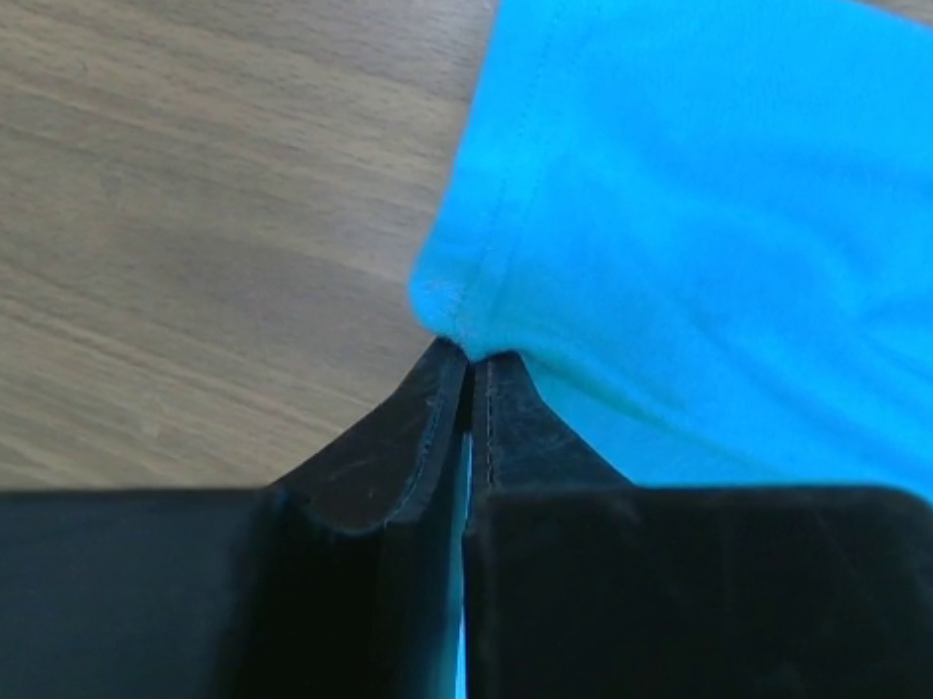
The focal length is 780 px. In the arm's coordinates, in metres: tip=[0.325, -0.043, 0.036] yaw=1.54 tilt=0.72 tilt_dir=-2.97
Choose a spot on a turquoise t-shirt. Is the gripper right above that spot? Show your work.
Turquoise t-shirt: pixel (785, 234)
Where the gripper would land: (491, 329)
Gap right in the image: about 0.058 m
Gap up in the image: about 0.022 m
Image right, in the arm's axes = (cos(yaw), sin(yaw)) = (cos(1.54), sin(1.54)) = (0.031, 1.000)
Image up, in the arm's axes = (-sin(yaw), cos(yaw)) = (-1.000, 0.031)
Move = gap right * image right + gap up * image up = 0.058 * (0.031, 1.000) + 0.022 * (-1.000, 0.031) = (-0.020, 0.059) m
Goal = tip + move = (0.325, -0.043) + (-0.020, 0.059) = (0.305, 0.016) m
Distance to move = sqrt((-0.020)^2 + 0.059^2) = 0.062 m
Lined up (within 0.02 m)? 0.062 >= 0.02, so no
